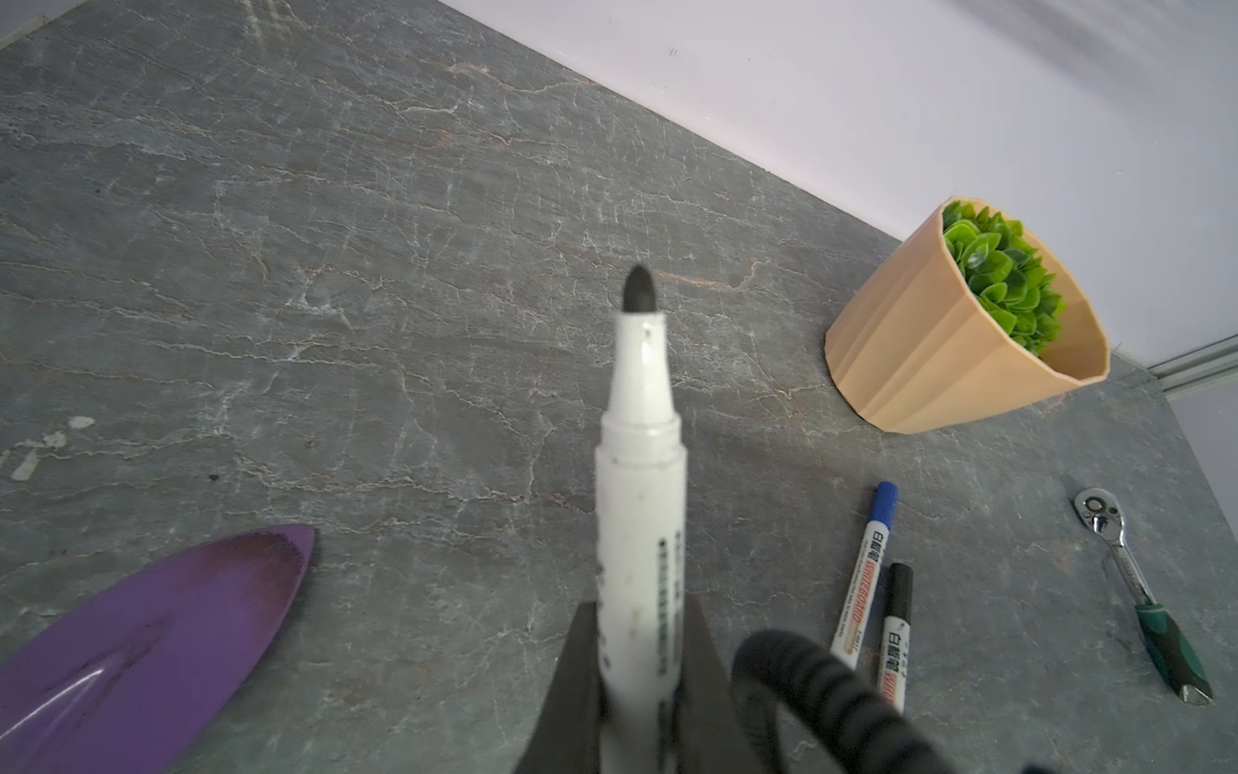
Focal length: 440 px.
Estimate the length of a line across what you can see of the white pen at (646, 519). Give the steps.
Physical size ~ 1.3 cm
Edges: (598, 519), (684, 519)
Apparent size = 684 - 598 = 86 px
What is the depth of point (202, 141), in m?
0.262
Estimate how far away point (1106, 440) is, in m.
0.464
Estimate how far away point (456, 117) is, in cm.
34.1
